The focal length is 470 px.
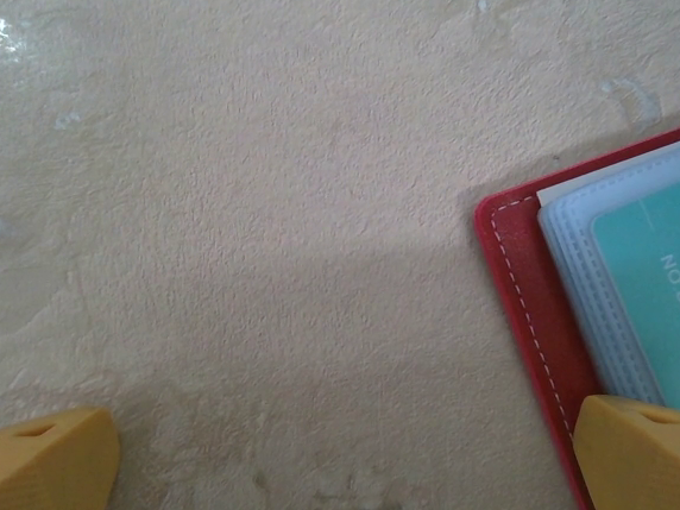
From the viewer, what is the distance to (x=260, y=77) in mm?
102

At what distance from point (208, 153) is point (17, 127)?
1.68 inches

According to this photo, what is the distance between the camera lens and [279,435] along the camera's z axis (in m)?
0.097

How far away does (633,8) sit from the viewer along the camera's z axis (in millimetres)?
106

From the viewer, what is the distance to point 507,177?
102 millimetres

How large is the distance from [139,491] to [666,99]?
5.66 inches

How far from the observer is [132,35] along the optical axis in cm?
10.2

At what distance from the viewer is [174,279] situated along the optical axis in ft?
0.324

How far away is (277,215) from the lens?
0.100 m

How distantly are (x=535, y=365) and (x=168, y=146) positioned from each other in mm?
92

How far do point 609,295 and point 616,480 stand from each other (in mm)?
33

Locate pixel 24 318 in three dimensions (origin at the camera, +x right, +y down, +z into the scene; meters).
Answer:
(-0.067, 0.013, 0.097)

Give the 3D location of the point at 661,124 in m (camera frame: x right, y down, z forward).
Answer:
(0.073, -0.030, 0.104)

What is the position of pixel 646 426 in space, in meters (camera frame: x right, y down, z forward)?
(0.050, 0.028, 0.076)

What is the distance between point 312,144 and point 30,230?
0.209ft

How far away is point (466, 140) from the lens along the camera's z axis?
0.103 m

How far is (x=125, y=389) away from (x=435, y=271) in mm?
70

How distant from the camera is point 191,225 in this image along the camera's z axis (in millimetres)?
100
